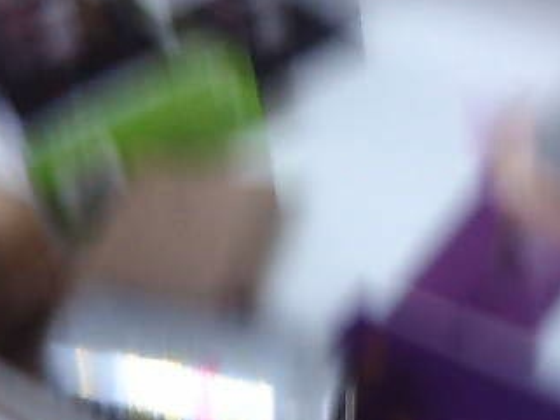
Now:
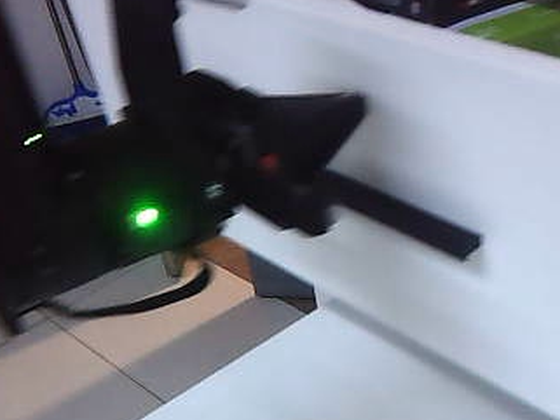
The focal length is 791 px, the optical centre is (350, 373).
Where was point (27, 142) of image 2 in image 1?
moved
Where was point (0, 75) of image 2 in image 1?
moved
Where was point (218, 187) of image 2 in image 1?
moved
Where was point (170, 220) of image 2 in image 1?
moved
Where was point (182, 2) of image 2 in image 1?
moved
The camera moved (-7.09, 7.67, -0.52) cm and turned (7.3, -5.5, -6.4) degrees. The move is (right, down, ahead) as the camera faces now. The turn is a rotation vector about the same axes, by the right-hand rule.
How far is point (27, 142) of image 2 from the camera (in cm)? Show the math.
Same point in image 1: it moved, so can't triangulate
Estimated depth ≈ 30.1 cm
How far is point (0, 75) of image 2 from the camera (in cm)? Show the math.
Same point in image 1: it moved, so can't triangulate
Estimated depth ≈ 28.5 cm
